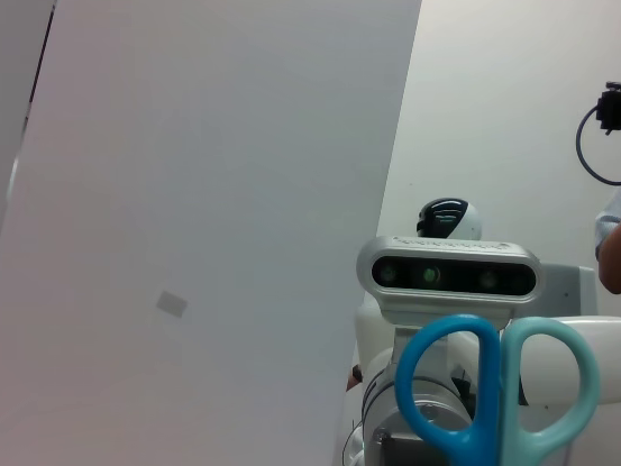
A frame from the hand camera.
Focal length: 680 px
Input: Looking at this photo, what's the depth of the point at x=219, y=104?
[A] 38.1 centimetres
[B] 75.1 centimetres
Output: B
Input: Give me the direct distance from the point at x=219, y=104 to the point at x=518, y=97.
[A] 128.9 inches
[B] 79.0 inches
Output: B
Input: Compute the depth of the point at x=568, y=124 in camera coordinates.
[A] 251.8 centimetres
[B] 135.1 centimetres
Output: A
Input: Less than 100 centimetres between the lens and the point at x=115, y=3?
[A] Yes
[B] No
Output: A
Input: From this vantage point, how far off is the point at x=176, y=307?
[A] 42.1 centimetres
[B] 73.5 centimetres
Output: B
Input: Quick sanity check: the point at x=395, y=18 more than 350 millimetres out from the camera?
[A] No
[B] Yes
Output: B
